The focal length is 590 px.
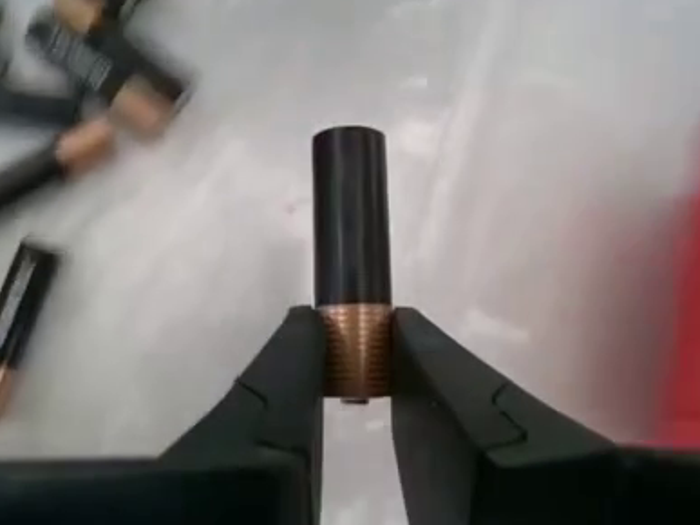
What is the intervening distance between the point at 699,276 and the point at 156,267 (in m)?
0.133

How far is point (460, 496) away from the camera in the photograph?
0.228 ft

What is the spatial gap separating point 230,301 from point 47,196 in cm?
5.4

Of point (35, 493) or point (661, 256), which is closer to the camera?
point (35, 493)

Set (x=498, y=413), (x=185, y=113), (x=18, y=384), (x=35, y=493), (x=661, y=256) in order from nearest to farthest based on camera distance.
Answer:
1. (x=35, y=493)
2. (x=498, y=413)
3. (x=18, y=384)
4. (x=185, y=113)
5. (x=661, y=256)

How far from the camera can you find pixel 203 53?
0.159 metres

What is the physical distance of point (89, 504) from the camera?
0.109 feet

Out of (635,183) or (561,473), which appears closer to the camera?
(561,473)

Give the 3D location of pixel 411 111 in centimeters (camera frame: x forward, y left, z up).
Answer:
(17.1, -1.7, 4.4)

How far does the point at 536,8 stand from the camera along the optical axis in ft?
0.616

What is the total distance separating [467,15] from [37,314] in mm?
149

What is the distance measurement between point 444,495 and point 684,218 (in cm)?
14.8

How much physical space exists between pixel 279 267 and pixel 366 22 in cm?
7.9

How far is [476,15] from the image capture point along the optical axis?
182mm

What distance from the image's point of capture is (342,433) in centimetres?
14.9

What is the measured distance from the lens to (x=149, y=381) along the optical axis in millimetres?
140

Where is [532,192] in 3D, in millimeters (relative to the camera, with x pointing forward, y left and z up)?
(175, -52, 20)

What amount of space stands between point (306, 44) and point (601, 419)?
0.433 ft

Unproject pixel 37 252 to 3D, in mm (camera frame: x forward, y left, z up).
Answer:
(132, 74, 2)

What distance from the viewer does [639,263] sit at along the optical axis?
178 millimetres

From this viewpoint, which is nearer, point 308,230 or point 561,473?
point 561,473

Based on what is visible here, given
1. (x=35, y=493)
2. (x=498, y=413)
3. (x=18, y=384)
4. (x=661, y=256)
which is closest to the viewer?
(x=35, y=493)

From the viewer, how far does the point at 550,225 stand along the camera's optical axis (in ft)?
0.571
